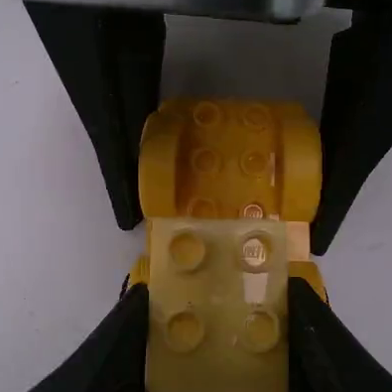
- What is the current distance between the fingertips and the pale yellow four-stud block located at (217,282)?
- 0.4 inches.
